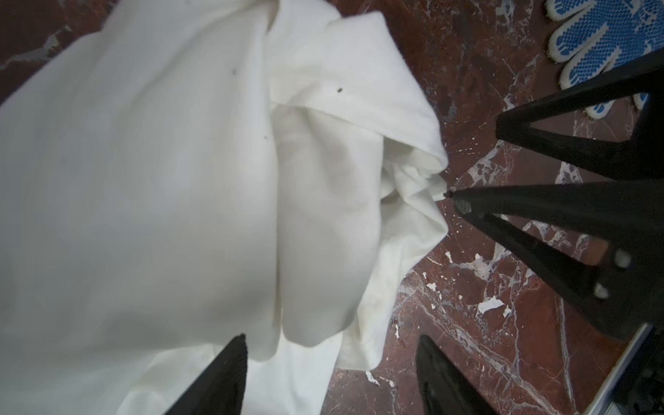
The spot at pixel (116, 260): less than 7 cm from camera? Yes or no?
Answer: no
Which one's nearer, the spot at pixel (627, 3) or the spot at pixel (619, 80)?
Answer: the spot at pixel (619, 80)
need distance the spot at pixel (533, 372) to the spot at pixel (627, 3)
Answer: about 37.2 cm
